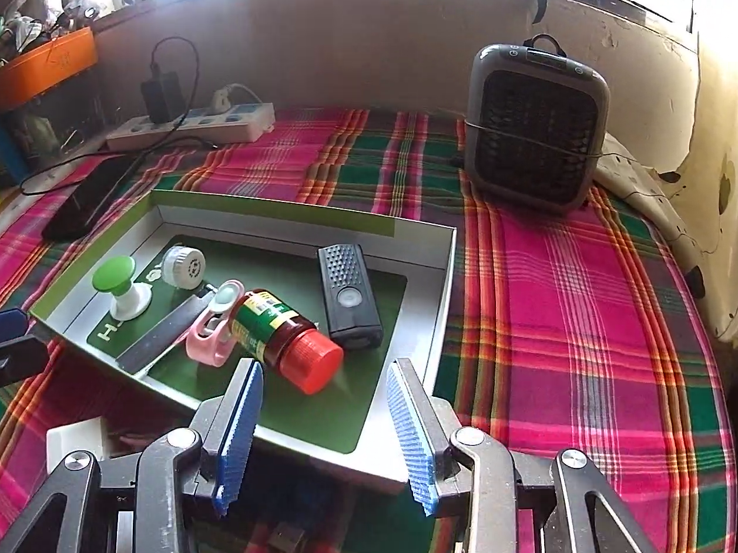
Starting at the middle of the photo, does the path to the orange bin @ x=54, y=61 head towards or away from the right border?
away from

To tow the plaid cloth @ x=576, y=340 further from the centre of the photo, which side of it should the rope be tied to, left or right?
right

